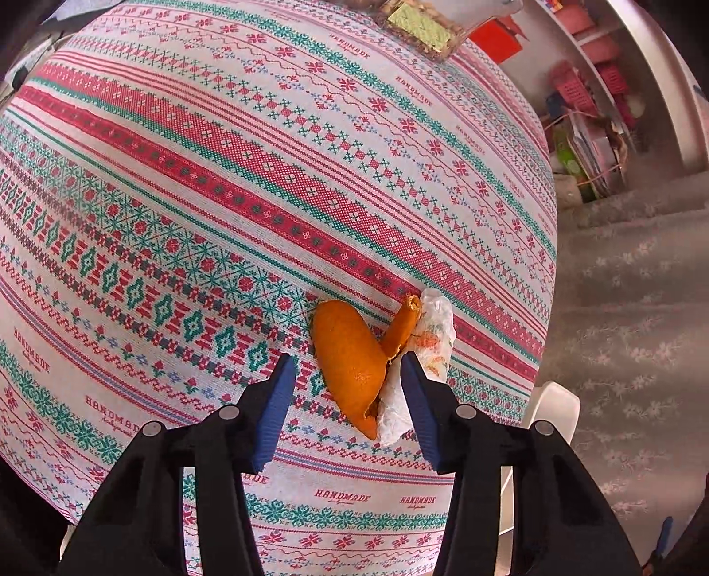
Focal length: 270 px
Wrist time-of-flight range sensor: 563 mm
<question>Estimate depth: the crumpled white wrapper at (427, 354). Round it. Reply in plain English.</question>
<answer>15 cm or so.</answer>
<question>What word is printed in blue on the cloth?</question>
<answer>"HANDMADE", but it's printed in red.</answer>
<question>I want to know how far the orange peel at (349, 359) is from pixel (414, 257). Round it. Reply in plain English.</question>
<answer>About 8 cm, straight-line.</answer>
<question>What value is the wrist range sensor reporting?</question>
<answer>The wrist range sensor is reporting 563 mm.</answer>
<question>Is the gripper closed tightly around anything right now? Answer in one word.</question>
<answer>No</answer>
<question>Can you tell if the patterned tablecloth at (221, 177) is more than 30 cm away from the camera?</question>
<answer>no</answer>
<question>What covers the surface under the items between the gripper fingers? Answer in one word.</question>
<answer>Tablecloth</answer>
